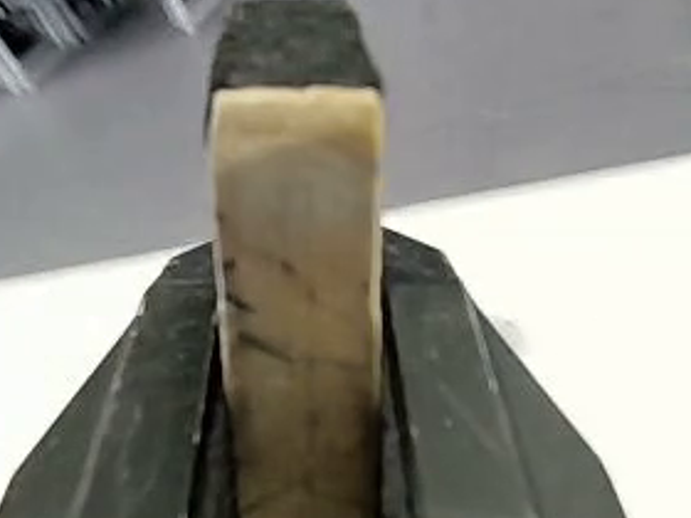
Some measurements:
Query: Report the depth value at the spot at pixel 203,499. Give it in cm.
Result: 6.2
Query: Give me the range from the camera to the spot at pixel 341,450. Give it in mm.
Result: 69
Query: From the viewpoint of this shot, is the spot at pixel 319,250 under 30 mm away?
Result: no
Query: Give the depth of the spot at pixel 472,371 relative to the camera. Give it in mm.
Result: 69
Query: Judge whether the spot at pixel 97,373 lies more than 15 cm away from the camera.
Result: no
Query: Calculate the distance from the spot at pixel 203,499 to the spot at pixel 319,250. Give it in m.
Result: 0.022
